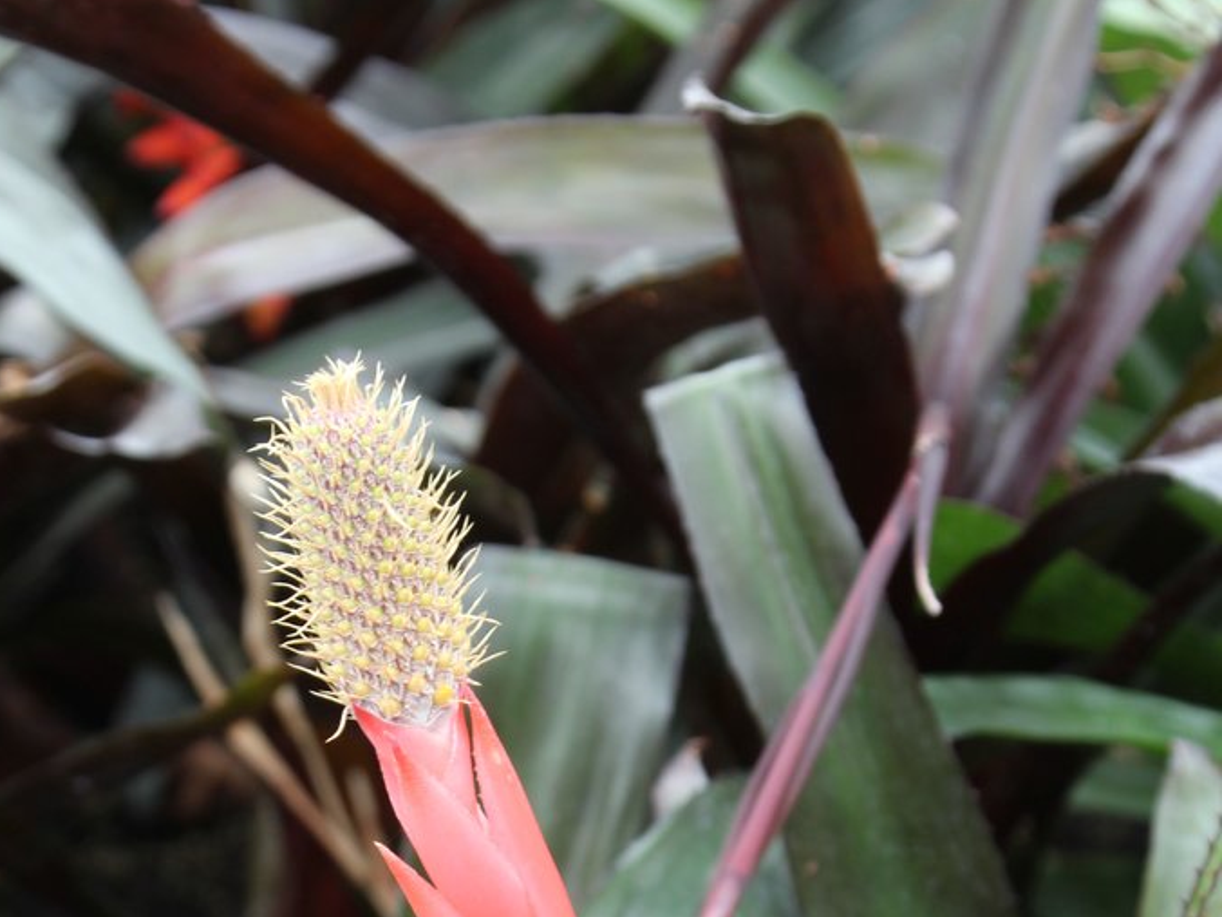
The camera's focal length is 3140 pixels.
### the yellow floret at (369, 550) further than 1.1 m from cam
No.

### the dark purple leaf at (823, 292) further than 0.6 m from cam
Yes.

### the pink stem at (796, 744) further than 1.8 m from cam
No.

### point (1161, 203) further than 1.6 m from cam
No.

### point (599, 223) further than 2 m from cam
No.

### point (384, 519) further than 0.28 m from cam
Yes.

